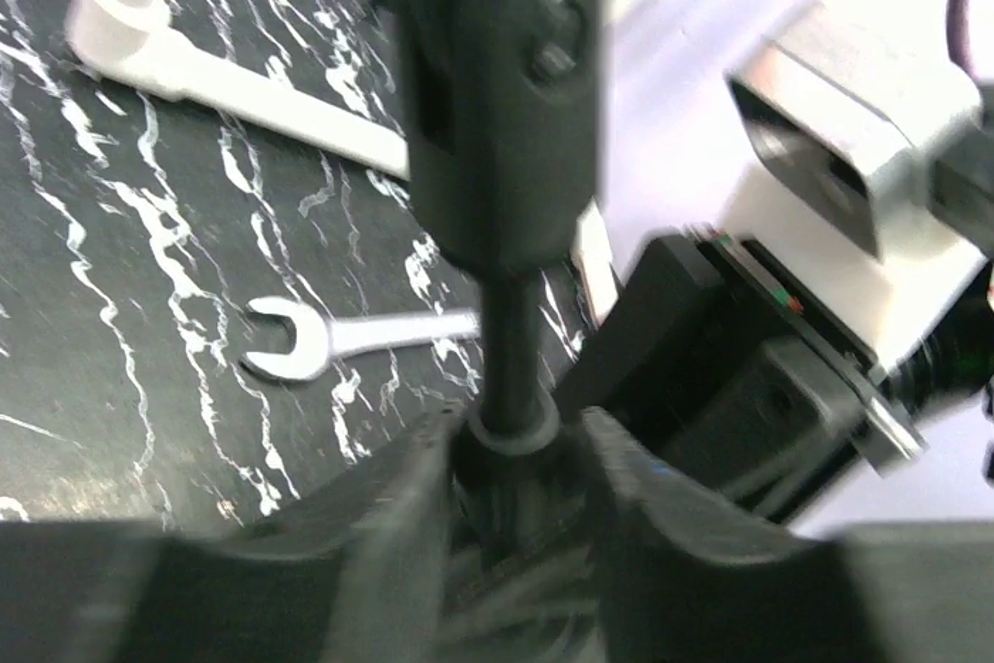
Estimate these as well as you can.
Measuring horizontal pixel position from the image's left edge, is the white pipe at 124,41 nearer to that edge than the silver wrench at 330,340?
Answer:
yes
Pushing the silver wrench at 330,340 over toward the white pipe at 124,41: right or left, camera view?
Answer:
left
